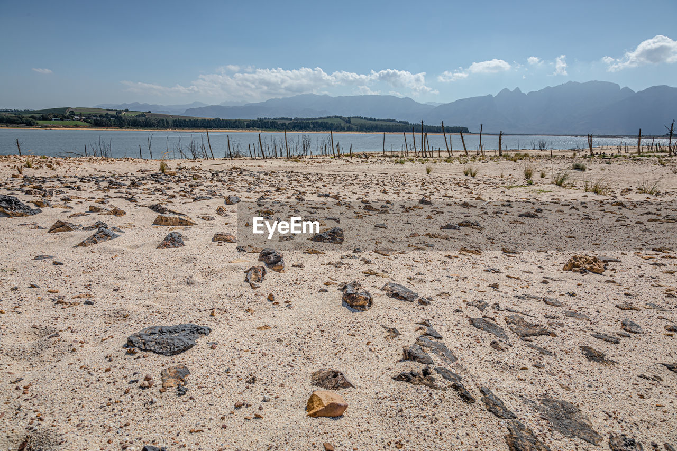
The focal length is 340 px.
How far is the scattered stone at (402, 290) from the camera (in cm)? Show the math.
Edge pixels: (381, 287), (418, 296)
Actual size: about 35.7 cm
Size in pixels = sqrt((418 - 381)^2 + (296 - 287)^2) = 38 px
Depth = focal length * actual size / size in pixels = 340 * 35.7 / 38 = 319.4 cm
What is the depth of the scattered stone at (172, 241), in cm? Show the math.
Edge pixels: (156, 247), (184, 245)
Actual size: about 34.5 cm
Size in pixels = sqrt((184 - 156)^2 + (247 - 245)^2) = 28 px
Depth = focal length * actual size / size in pixels = 340 * 34.5 / 28 = 418.9 cm
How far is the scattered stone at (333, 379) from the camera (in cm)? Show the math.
Edge pixels: (310, 384), (353, 384)
Actual size: about 25.2 cm
Size in pixels = 353 - 310 = 43 px
Depth = focal length * actual size / size in pixels = 340 * 25.2 / 43 = 199.3 cm
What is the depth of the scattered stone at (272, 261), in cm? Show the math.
Edge pixels: (258, 260), (283, 260)
Actual size: about 28.2 cm
Size in pixels = 283 - 258 = 25 px
Depth = focal length * actual size / size in pixels = 340 * 28.2 / 25 = 383.5 cm
